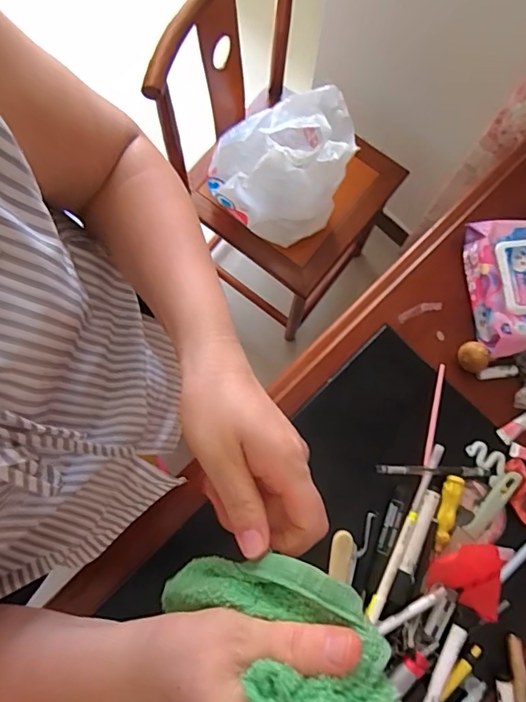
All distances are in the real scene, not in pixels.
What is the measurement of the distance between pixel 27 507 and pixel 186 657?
0.527 ft

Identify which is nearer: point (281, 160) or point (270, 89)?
point (281, 160)

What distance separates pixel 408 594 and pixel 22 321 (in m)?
0.519

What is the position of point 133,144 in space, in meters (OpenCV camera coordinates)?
(-0.095, -0.152, 0.361)

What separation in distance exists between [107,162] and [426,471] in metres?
0.479

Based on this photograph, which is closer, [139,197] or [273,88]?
[139,197]

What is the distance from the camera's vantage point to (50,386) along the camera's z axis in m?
0.276

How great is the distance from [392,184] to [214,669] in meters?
1.063

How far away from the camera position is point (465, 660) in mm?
544

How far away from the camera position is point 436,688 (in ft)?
1.721

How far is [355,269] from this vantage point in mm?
1511

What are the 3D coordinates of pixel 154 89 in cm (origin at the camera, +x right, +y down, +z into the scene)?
(-15.7, -37.8, 71.2)

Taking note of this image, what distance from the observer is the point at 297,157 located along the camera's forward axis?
892 millimetres

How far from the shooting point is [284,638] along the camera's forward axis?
224 mm

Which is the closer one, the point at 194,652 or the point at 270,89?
the point at 194,652

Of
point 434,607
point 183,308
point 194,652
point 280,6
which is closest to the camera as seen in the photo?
point 194,652

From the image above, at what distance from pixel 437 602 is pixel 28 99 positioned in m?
0.607

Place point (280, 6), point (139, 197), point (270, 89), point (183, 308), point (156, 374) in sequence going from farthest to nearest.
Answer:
point (270, 89) > point (280, 6) > point (156, 374) > point (139, 197) > point (183, 308)

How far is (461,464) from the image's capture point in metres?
0.598

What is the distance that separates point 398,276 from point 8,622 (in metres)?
0.575

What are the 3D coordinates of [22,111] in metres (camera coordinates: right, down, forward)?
(-0.129, -0.129, 0.262)

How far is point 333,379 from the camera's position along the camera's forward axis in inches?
24.93

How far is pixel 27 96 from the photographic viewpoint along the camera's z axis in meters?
0.263
